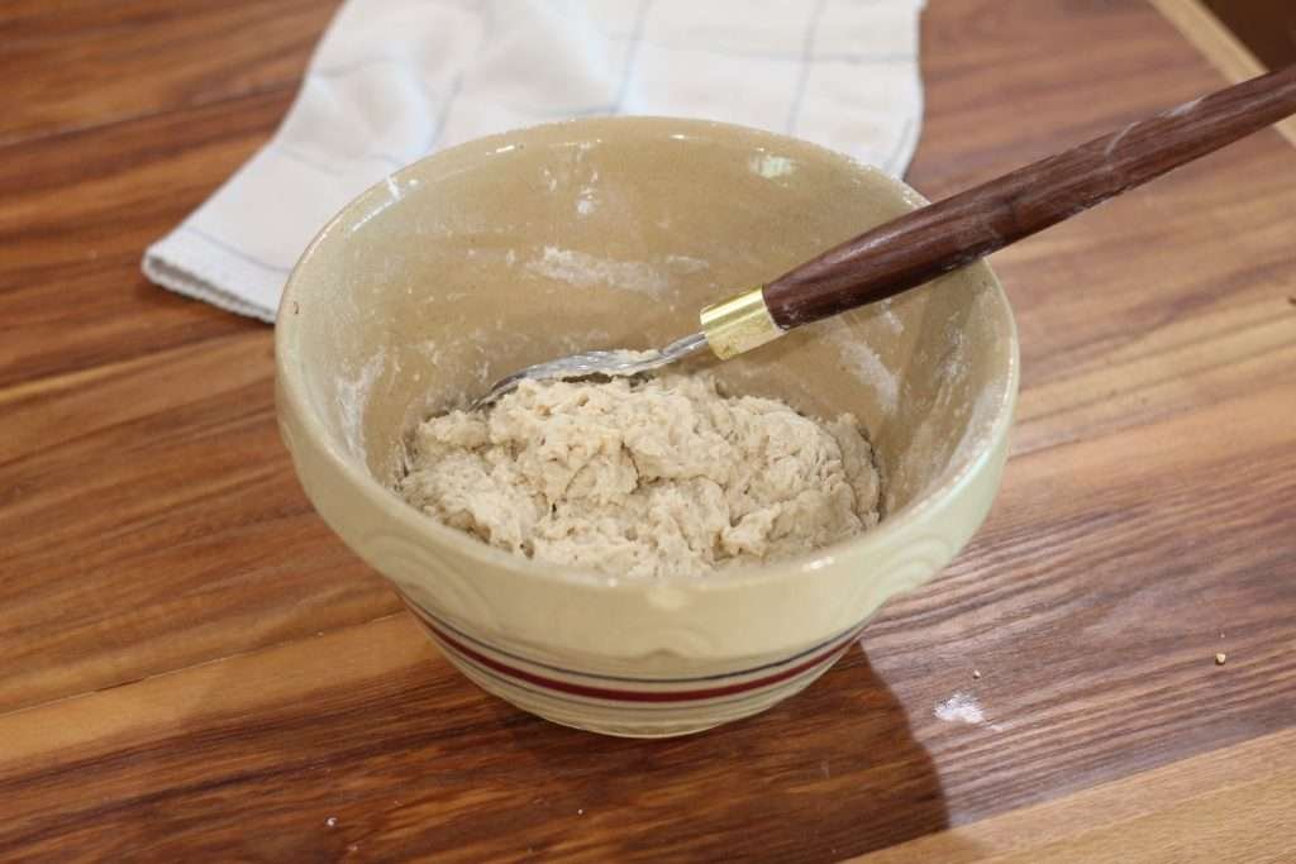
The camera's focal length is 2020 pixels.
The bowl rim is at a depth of 573 millimetres.
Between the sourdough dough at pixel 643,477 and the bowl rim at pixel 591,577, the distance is 127 millimetres.
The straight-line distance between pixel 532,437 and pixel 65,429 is 204 millimetres.
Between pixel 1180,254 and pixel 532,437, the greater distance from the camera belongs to pixel 1180,254.
